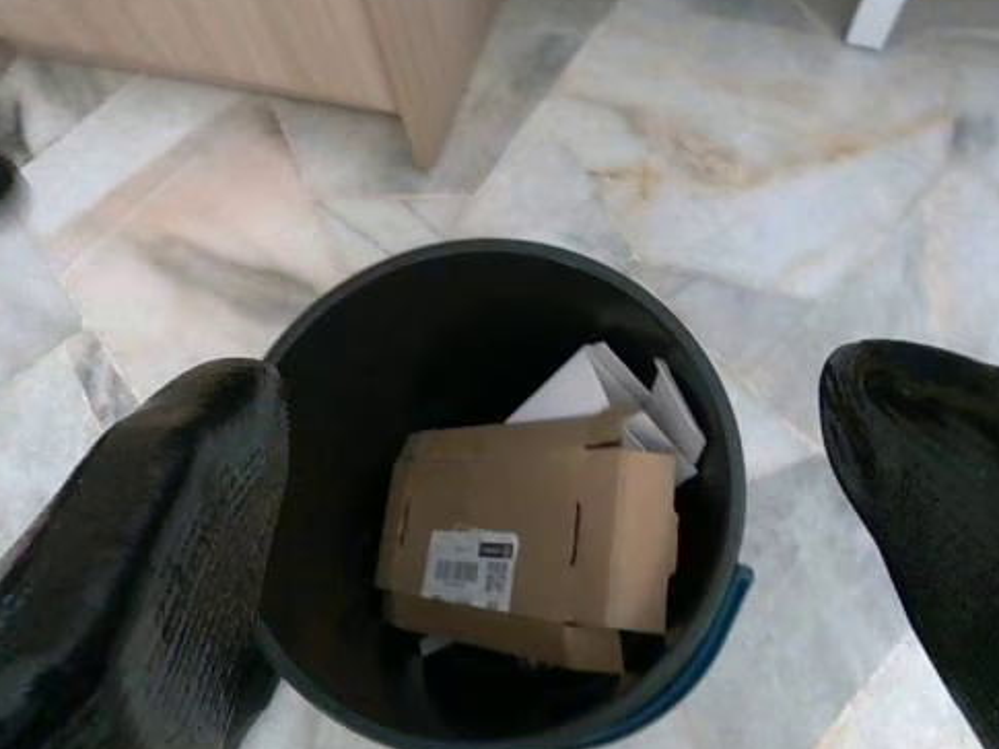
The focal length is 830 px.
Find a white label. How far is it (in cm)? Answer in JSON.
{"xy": [470, 560], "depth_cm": 57.6}
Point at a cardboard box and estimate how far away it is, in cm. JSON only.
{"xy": [530, 538], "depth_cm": 53.3}
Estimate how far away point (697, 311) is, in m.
0.774
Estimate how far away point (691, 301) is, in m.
0.778
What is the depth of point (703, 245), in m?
0.796
